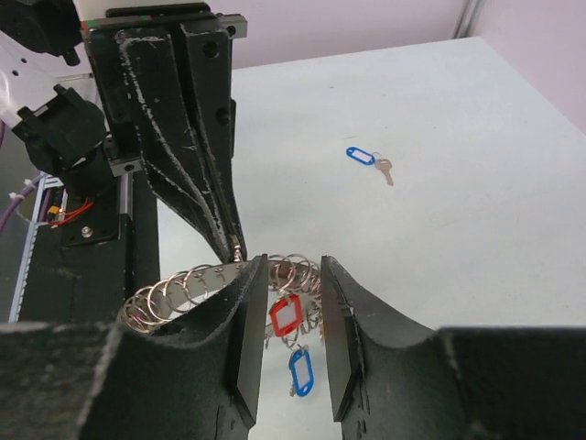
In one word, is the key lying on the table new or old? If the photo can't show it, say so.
Unknown
Which is closer to where the photo was taken from, the blue tag at (301, 369) or the surface at (199, 249)? Answer in JSON.
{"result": "blue tag at (301, 369)"}
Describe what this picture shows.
A robot gripper is seen close up over a white table, with a wire coil hung with red and blue tags by its fingers, a key with a blue tag farther back, and another piece of black robot equipment on the left.
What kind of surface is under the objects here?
A plain white tabletop
Any idea how far the surface at (253, 145) is from the blue tag at (301, 369)? I need it in metres. Answer in JSON.
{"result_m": 0.349}
